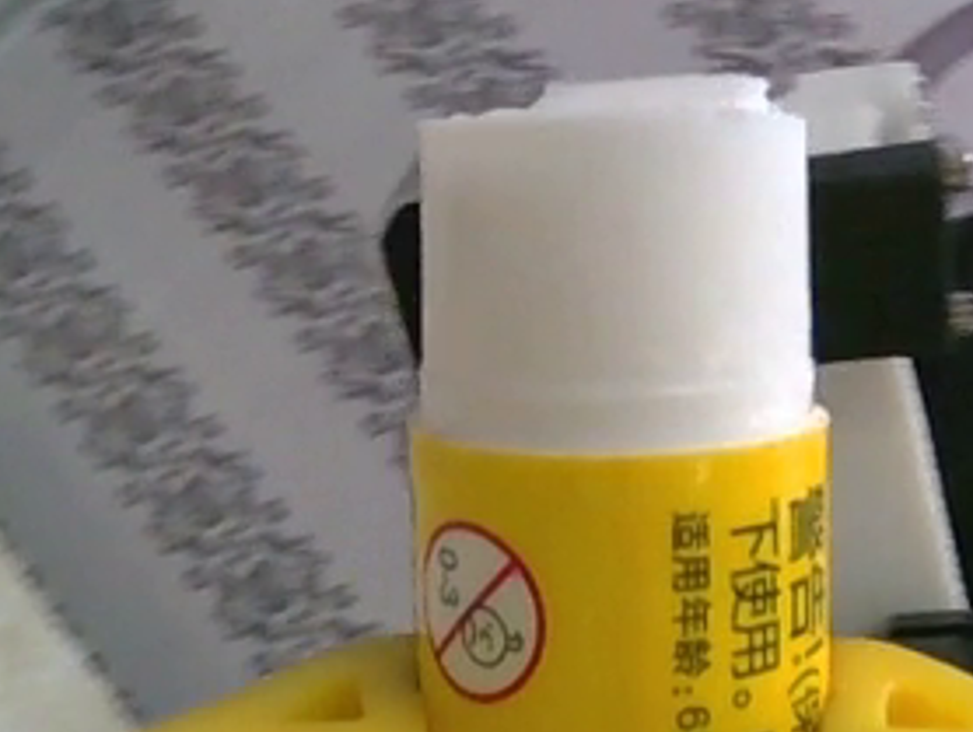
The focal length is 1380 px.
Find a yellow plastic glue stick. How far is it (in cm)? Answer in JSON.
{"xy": [617, 446], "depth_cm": 7.2}
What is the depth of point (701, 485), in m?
0.073
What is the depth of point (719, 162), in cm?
7.3
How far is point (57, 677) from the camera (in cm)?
66.9
